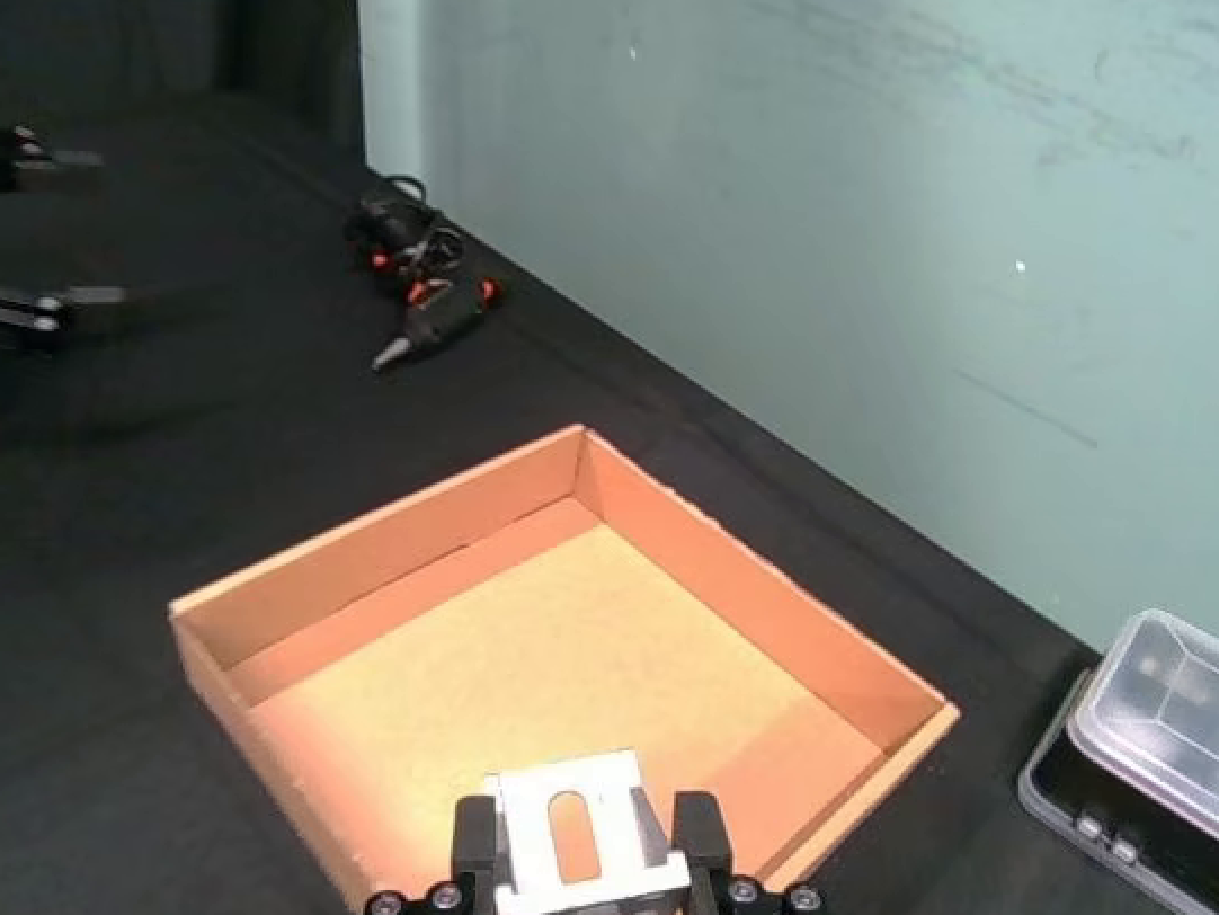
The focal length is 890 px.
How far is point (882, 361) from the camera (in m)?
0.724
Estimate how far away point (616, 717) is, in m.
0.342
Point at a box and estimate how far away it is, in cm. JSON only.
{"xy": [544, 607], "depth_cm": 37.8}
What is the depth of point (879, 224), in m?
0.681
